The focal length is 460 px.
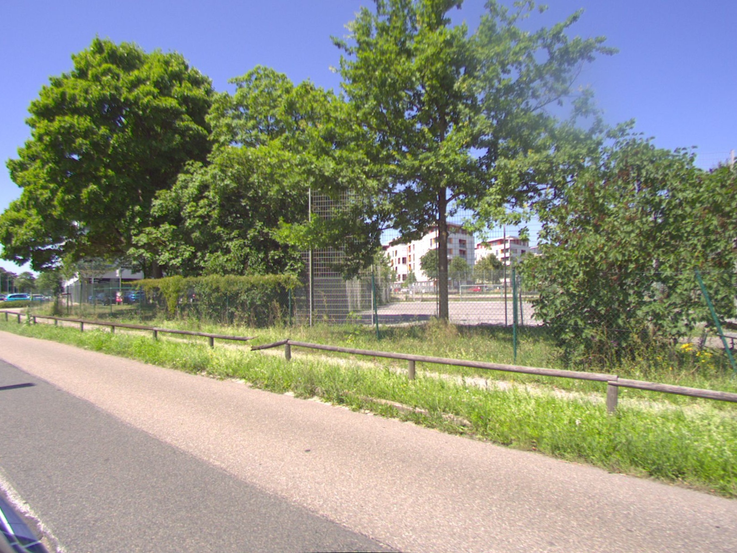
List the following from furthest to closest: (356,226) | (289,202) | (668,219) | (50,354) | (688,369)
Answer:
(289,202)
(356,226)
(50,354)
(668,219)
(688,369)

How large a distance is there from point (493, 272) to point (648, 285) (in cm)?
894

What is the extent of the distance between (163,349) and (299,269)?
876 centimetres

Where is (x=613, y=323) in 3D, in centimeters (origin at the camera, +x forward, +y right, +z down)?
(887, 467, 86)

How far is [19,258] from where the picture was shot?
25621 millimetres

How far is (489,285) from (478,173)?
18.2 feet

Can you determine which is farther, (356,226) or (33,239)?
(33,239)

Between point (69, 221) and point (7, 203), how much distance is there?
29.5ft

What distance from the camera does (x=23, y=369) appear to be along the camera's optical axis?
326 inches

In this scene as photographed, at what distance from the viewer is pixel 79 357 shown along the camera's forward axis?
10016 mm

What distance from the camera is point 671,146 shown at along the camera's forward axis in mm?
8052

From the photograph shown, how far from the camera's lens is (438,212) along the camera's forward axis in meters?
13.8

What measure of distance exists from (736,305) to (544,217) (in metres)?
4.84

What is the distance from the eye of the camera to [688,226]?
805 centimetres

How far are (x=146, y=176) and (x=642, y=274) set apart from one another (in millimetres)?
24658

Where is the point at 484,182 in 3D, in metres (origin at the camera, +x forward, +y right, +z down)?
(13.43, 3.37, -2.66)

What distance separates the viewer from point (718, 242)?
739 centimetres

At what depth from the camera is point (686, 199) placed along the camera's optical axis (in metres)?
7.90

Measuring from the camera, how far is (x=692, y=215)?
8.35 m

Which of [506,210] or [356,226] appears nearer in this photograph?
[506,210]

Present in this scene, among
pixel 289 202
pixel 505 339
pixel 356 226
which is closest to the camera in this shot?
pixel 505 339

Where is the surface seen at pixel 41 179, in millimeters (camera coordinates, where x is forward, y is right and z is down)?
(22671, -16396, -4721)
